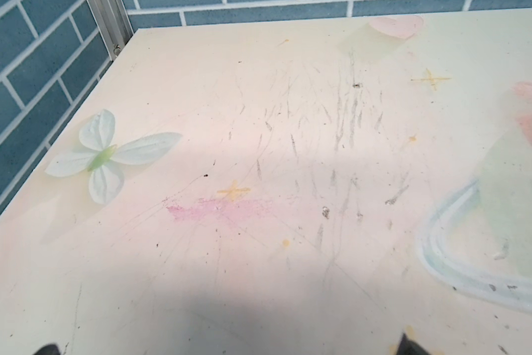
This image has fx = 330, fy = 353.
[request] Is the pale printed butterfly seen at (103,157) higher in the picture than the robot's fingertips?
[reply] yes
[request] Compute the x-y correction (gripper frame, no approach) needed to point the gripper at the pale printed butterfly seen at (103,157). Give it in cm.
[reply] 10.7 cm left, then 4.7 cm down
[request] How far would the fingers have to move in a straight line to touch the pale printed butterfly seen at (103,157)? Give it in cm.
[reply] about 22.1 cm
